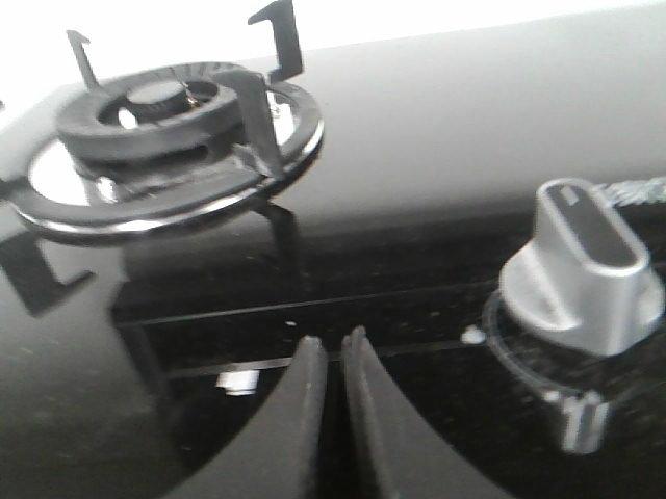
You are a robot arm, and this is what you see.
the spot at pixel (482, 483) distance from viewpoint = 0.07 m
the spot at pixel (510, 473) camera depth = 0.13 m
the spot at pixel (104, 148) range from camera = 0.29 m
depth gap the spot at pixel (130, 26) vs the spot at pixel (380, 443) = 0.47 m
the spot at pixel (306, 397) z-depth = 0.09 m
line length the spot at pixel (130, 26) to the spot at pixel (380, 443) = 0.58 m
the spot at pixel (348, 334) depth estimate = 0.17 m
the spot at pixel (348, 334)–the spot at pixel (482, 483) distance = 0.11 m
